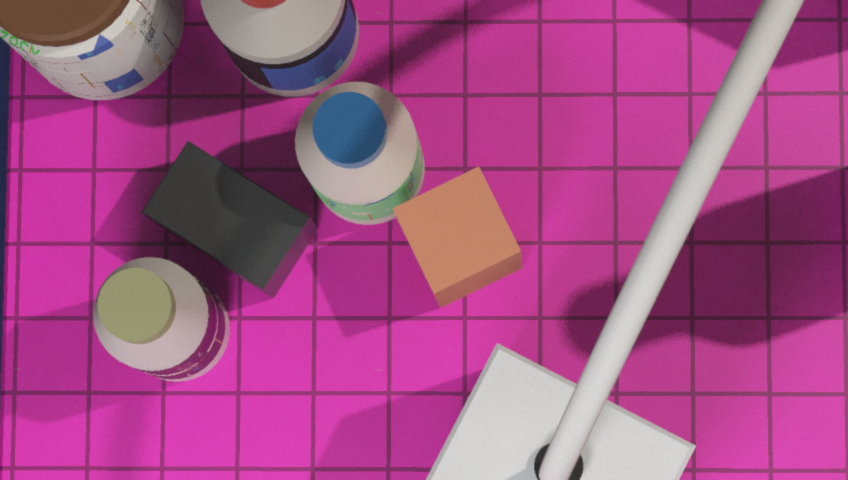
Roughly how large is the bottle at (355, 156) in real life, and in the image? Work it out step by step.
Physical span ≈ 5.0 cm
Opposite edges: (312, 184), (411, 120)
Span in pixels = √((411 − 312)² + (184 − 120)²) = 118 px
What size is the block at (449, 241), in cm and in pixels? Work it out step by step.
Physical span ≈ 4.1 cm
Opposite edges: (416, 258), (503, 216)
Span in pixels = √((503 − 416)² + (258 − 216)²) = 97 px
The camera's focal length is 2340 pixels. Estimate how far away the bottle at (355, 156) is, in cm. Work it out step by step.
Distance from the camera = focal length × physical span ÷ span in pixels = 2340 × 5.0 ÷ 118 = 99.2 cm
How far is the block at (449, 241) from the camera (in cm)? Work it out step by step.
Distance from the camera = focal length × physical span ÷ span in pixels = 2340 × 4.1 ÷ 97 = 98.9 cm
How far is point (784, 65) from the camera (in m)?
1.06
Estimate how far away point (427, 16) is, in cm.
107.1
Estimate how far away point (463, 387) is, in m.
1.05
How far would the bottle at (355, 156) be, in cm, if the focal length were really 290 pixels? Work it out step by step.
Distance from the camera = focal length × physical span ÷ span in pixels = 290 × 5.0 ÷ 118 = 12.3 cm
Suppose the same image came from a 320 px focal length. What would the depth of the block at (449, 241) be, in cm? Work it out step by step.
Distance from the camera = focal length × physical span ÷ span in pixels = 320 × 4.1 ÷ 97 = 13.5 cm
